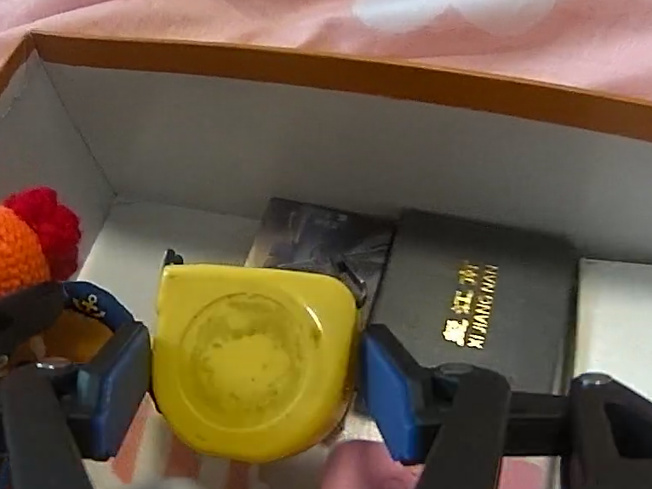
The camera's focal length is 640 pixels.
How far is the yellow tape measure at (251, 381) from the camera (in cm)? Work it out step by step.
Actual span: about 4.4 cm
Edges: (245, 463), (261, 268)
Span in the image = sqrt((261 - 245)^2 + (463 - 268)^2) = 196 px
Depth = focal length * actual span / span in the image = 640 * 4.4 / 196 = 14.4 cm
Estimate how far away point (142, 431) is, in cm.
18.6
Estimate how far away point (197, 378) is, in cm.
13.6
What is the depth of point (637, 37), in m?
0.28
